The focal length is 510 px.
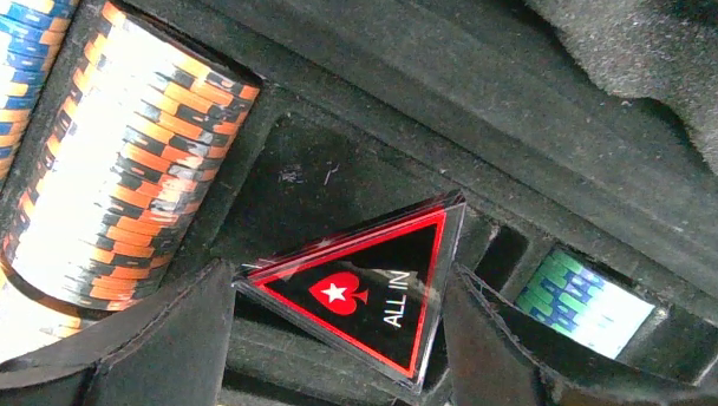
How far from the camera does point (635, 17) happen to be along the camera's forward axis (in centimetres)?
11.9

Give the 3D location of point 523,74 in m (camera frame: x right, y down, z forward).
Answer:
(0.036, -0.028, 0.112)

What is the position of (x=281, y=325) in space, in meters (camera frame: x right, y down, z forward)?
(-0.026, 0.041, 0.172)

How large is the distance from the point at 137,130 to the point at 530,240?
0.125 m

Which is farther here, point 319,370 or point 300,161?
point 319,370

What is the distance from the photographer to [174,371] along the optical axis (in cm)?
9.2

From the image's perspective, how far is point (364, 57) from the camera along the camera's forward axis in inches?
4.06

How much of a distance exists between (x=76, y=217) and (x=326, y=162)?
0.245 ft

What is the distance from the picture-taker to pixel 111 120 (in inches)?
4.38

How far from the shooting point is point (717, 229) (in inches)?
5.34

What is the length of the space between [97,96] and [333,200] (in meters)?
0.079

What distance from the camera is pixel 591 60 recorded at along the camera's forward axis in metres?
0.121

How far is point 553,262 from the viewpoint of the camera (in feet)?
0.563

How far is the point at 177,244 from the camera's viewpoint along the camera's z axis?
13.6 centimetres

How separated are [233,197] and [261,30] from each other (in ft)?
0.170

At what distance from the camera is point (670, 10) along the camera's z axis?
11.9 cm

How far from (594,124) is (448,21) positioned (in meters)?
0.043

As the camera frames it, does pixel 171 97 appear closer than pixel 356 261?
Yes

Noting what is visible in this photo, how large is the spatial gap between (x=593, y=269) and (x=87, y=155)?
0.488 feet

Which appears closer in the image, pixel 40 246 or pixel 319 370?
pixel 40 246

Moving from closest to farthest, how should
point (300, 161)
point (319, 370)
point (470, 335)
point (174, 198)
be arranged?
point (470, 335) < point (174, 198) < point (300, 161) < point (319, 370)

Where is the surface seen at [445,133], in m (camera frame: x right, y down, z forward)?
(0.021, -0.017, 0.126)

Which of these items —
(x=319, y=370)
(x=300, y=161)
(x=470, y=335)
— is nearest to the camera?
(x=470, y=335)
